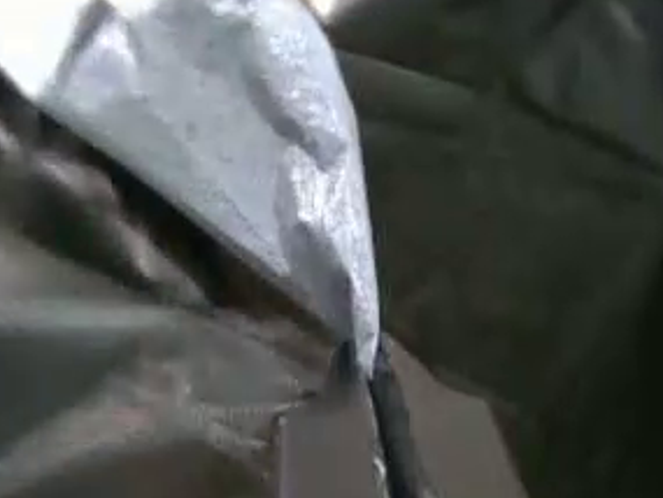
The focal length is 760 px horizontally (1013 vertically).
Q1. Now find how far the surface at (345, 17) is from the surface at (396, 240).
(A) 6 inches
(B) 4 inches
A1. B

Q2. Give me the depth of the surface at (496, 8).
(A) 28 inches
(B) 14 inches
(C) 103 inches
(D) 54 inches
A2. B

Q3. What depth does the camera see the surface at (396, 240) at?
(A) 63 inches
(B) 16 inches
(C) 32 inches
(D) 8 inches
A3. B

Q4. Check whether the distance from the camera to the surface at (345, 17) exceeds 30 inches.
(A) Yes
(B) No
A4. B

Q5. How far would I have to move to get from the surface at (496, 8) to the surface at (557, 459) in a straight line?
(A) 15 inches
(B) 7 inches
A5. B

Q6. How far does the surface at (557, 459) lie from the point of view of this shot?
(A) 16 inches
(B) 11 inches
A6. A

